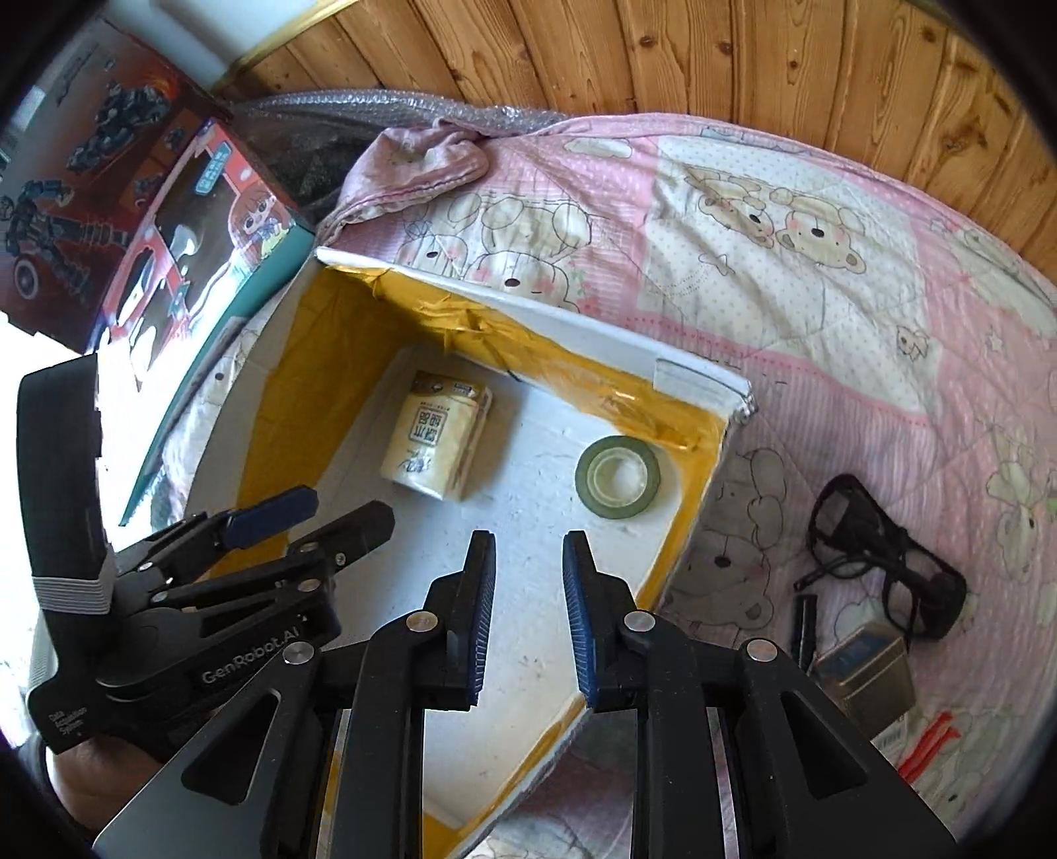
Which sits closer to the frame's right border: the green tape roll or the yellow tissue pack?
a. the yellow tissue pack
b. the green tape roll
b
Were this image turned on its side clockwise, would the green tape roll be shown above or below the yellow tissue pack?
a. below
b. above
a
